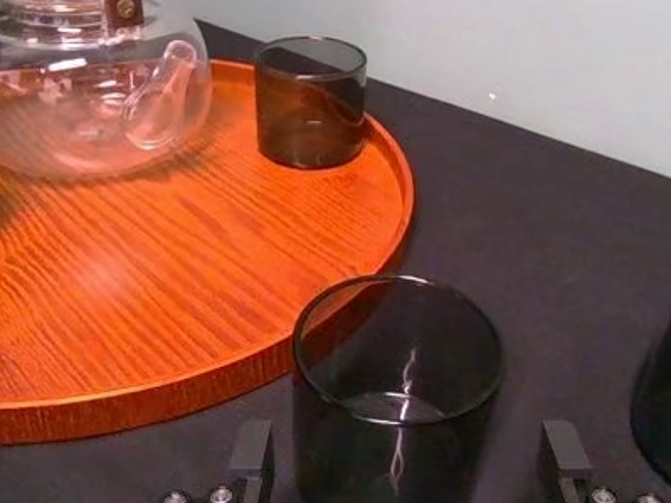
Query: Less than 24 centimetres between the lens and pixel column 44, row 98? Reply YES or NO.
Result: NO
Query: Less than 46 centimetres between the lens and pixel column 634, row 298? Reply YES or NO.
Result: YES
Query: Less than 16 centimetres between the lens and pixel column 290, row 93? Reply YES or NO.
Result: NO
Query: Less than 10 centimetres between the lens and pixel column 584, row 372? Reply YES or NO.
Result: NO
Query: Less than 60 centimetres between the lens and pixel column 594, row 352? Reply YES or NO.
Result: YES
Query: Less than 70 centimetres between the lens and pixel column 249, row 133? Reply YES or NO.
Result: YES
